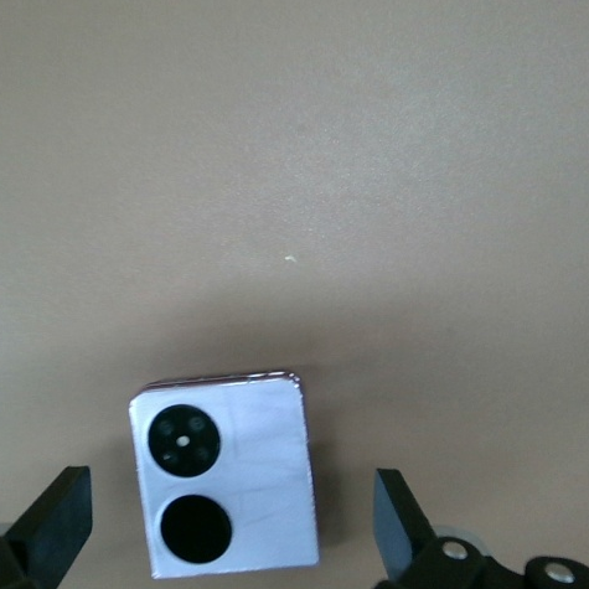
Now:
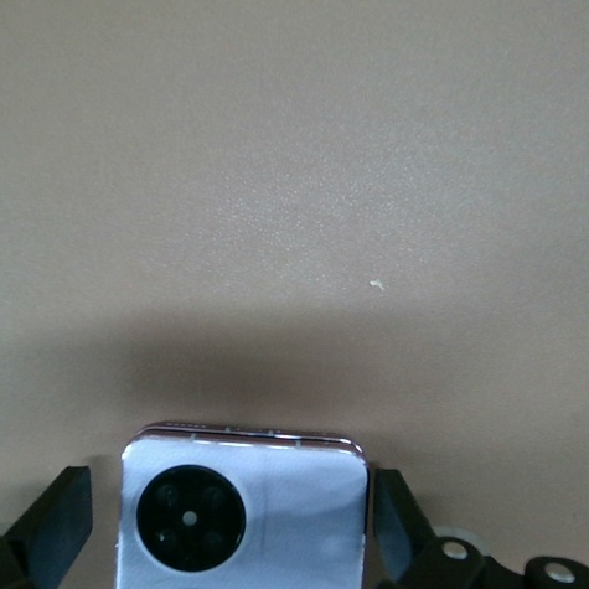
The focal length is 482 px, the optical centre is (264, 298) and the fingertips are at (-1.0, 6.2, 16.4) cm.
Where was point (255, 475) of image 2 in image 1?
[222, 405]
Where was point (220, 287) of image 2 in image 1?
[179, 279]
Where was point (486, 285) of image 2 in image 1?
[370, 246]
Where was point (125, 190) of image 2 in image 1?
[100, 221]
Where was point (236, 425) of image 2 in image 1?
[207, 375]
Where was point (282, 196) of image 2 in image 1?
[212, 207]
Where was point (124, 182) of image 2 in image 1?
[98, 216]
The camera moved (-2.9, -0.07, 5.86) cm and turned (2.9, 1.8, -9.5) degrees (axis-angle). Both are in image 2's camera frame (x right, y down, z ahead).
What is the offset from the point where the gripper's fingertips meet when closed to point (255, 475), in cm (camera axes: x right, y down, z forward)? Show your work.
Match in image 1: (222, 405)
Lens distortion: small
Without the rotation = (222, 405) rotated by (-2.9, -1.8, 9.5) degrees = (187, 421)
Disparity in x = 187 − 255 = -68 px
Pixels from centre = 187 − 264 = -77 px
Depth = (focal length × move right − pixels from centre × move ahead) / disparity = (482 × (-2.9) − (-77) × 5.86) / (-68) = (-1397.8 − (-451.22)) / (-68) = -946.58 / (-68) = 13.9 cm
Right of the camera = (x − centre x) × depth / focal length = (255 − 264) × 13.9 / 482 = -0.3 cm
Down from the camera = (y − centre y) × depth / focal length = (475 − 298) × 13.9 / 482 = 5.1 cm
From the fingertips = (right, down, depth) − fingertips = (-0.3, 5.1, 13.9) − (-1.0, 6.2, 16.4) = (0.7, -1.1, -2.5) cm
Would closing now pinch that exact spot? maybe
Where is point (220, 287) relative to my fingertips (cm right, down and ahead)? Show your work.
Match in image 1: (179, 279)
Lens distortion: small
Without the rotation = (179, 279) rotated by (-2.9, -1.8, 9.5) degrees = (166, 288)
Disparity in x = 166 − 220 = -54 px
Pixels from centre = 166 − 264 = -98 px
Depth = (focal length × move right − pixels from centre × move ahead) / disparity = (482 × (-2.9) − (-98) × 5.86) / (-54) = (-1397.8 − (-574.28)) / (-54) = -823.52 / (-54) = 15.3 cm
Right of the camera = (x − centre x) × depth / focal length = (220 − 264) × 15.3 / 482 = -1.4 cm
Down from the camera = (y − centre y) × depth / focal length = (287 − 298) × 15.3 / 482 = -0.3 cm
From the fingertips = (right, down, depth) − fingertips = (-1.4, -0.3, 15.3) − (-1.0, 6.2, 16.4) = (-0.4, -6.5, -1.1) cm
Would closing now pinch that exact spot? no
